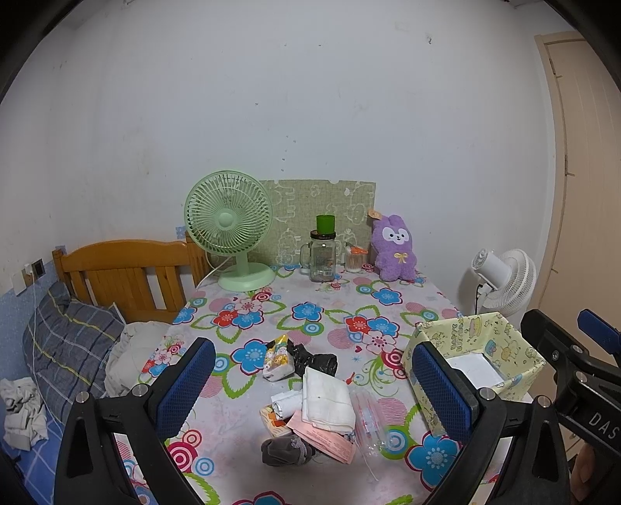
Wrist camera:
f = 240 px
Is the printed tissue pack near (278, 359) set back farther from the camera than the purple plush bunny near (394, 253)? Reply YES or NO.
NO

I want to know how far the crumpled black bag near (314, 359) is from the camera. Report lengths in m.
Around 0.352m

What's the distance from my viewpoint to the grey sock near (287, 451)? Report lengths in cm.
Around 20.6cm

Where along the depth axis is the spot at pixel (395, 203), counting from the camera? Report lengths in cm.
Around 75.5cm

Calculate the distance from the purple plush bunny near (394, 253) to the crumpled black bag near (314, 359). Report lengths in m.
Around 0.454m

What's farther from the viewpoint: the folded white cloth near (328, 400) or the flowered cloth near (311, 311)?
The flowered cloth

